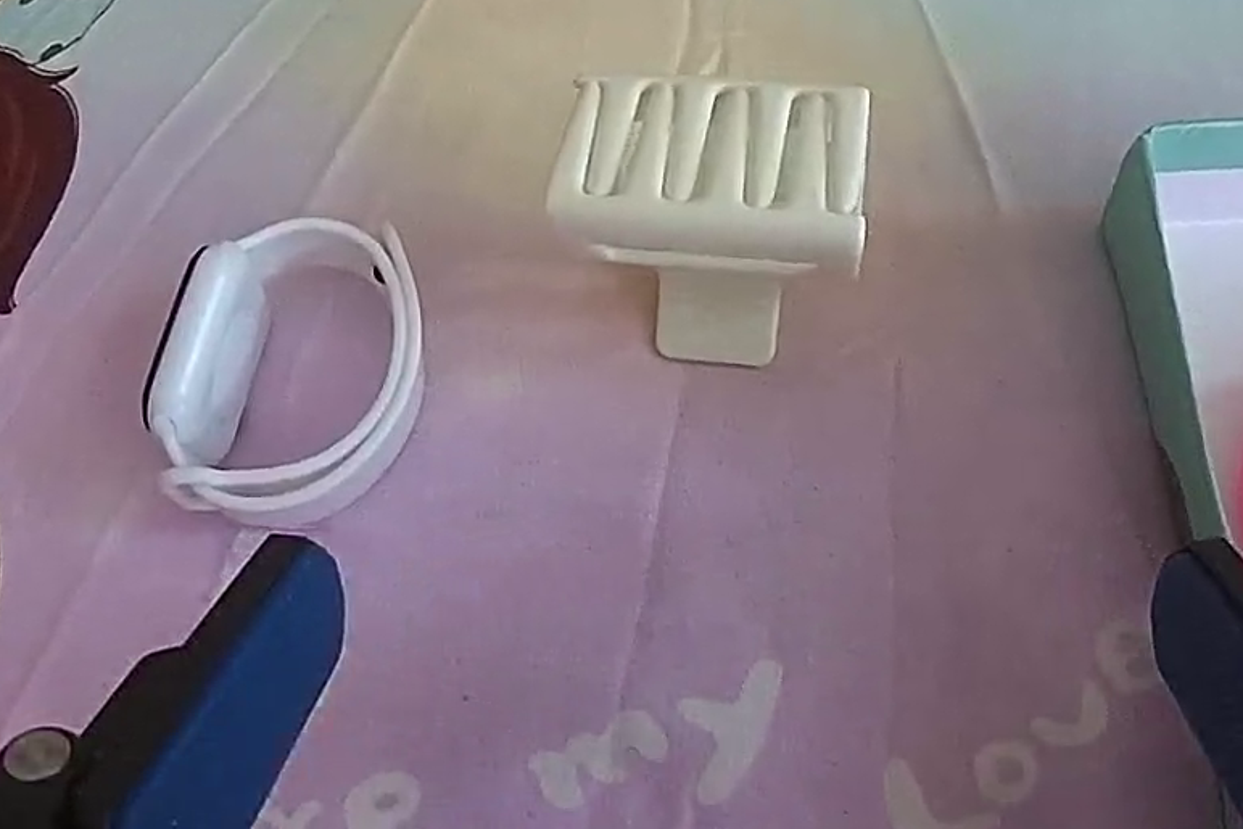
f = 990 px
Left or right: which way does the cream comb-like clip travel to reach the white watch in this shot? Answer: Left.
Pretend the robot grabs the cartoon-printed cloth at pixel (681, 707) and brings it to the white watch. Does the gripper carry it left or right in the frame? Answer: Left.
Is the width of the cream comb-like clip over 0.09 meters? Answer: No.
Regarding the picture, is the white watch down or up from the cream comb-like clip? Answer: Down.
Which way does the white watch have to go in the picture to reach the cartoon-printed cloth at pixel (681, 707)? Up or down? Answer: Down.
